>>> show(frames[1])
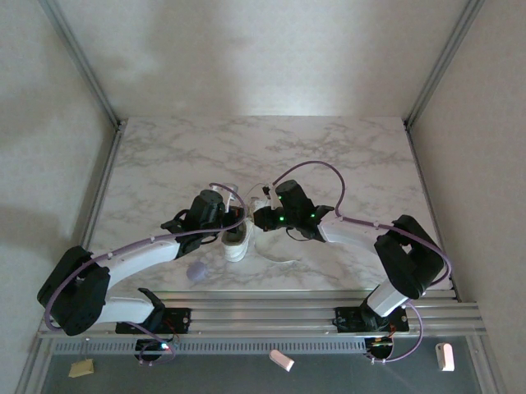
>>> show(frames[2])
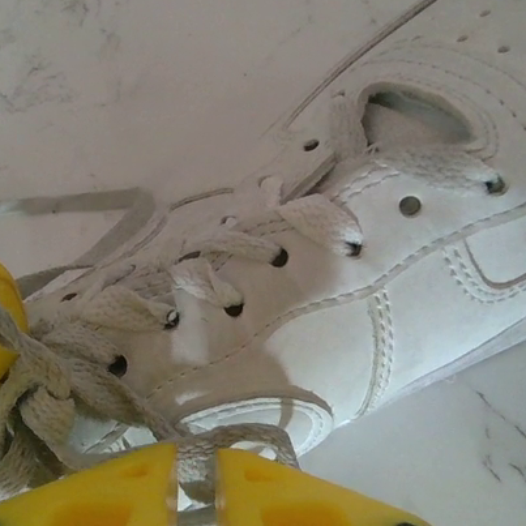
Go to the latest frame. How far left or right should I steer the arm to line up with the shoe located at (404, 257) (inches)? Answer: Approximately 1.5 inches to the right.
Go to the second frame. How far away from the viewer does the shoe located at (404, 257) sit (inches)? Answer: The camera is 3.9 inches from the shoe located at (404, 257).
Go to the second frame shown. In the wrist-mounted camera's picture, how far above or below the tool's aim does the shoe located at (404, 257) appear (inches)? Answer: 1.3 inches up in the wrist view.
